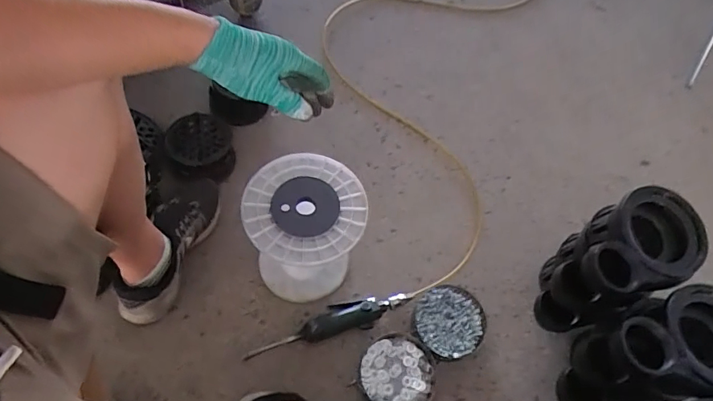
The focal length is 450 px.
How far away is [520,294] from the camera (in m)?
0.893

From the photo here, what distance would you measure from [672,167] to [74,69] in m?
1.175

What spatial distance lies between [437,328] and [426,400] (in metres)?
0.123

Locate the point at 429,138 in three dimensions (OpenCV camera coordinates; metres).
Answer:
(0.165, -0.141, 1.028)

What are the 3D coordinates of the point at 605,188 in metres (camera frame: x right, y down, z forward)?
(0.570, -0.028, 1.038)

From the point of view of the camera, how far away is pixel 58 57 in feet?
1.296

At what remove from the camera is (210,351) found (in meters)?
0.782

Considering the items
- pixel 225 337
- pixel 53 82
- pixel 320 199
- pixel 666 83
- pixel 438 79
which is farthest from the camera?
pixel 666 83

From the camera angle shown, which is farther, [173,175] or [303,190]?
[173,175]

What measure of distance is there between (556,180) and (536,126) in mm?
162

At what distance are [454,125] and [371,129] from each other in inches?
8.73

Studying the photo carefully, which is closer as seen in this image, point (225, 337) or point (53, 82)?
point (53, 82)

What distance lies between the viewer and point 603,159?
3.514 ft

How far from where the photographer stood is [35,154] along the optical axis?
0.407 meters

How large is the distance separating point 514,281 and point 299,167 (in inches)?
19.38

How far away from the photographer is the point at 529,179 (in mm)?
1038

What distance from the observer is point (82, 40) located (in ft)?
1.293

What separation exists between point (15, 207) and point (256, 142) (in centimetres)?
64.3

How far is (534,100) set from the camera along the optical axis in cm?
113.7

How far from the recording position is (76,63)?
0.398m

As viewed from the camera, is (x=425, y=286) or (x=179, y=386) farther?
(x=425, y=286)

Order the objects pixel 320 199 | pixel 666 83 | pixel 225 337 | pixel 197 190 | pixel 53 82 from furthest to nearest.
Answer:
pixel 666 83, pixel 197 190, pixel 225 337, pixel 320 199, pixel 53 82

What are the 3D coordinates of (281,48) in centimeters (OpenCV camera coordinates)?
(-7.6, -15.3, 45.8)
